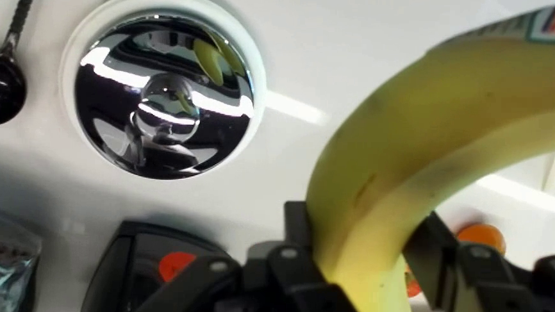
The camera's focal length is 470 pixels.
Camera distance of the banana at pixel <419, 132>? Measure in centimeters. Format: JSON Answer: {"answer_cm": 11.9}
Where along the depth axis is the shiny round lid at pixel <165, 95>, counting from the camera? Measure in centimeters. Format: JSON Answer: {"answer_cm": 33.9}
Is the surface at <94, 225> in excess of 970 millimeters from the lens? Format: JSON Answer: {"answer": false}
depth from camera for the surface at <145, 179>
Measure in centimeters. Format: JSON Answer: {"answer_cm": 39.4}
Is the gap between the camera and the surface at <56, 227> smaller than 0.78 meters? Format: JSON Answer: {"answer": true}
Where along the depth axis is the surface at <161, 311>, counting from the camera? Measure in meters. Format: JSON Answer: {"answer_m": 0.100}
